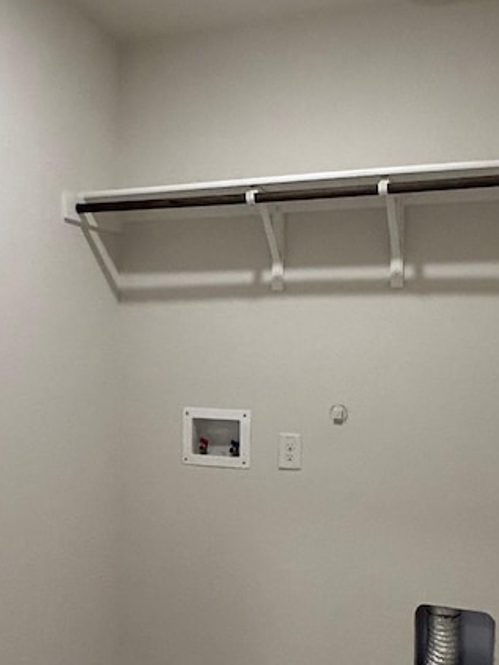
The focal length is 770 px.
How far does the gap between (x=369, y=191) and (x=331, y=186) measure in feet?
0.55

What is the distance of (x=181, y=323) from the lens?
288cm

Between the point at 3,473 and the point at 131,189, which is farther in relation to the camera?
the point at 131,189

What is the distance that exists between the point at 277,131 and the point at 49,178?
0.83 metres

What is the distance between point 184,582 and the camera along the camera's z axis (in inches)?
113

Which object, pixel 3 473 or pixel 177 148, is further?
pixel 177 148

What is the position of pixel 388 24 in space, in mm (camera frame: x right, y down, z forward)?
(462, -1036, 2676)

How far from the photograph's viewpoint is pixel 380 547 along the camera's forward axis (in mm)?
2653

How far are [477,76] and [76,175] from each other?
137cm

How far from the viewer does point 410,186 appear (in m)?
2.40

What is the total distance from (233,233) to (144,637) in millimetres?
1585

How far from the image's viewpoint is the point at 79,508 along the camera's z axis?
266 cm

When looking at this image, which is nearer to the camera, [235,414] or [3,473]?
[3,473]

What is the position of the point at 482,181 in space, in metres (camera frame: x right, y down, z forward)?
(0.67, -0.44, 2.30)

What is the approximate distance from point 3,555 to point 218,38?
195 centimetres

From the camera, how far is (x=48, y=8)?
2.50 m

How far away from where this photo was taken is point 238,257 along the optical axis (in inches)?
111

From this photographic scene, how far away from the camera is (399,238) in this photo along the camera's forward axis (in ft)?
8.47

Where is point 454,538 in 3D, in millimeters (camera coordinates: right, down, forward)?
(678, 690, 2576)

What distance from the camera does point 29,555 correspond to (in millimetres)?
2371

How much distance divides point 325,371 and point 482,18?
126 cm
